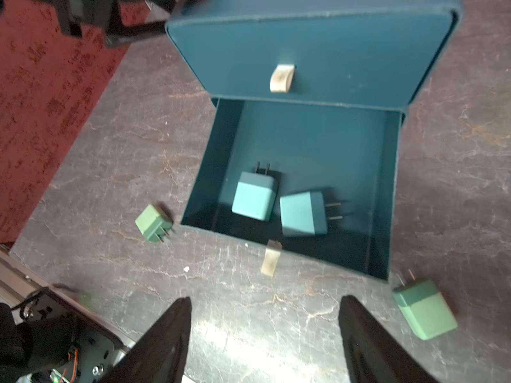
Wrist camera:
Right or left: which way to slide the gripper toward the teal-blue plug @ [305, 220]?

right

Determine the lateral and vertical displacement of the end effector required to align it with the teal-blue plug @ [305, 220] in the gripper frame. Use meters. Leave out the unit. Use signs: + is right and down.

+0.041, +0.032

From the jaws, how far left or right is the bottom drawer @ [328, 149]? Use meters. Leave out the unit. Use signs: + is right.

+0.076

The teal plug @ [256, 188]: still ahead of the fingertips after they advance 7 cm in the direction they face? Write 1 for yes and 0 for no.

1

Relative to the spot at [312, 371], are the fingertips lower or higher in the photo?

higher

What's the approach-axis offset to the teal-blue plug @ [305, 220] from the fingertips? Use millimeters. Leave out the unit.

113

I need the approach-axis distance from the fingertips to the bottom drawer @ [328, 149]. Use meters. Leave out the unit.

0.182

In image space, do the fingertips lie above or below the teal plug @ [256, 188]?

below

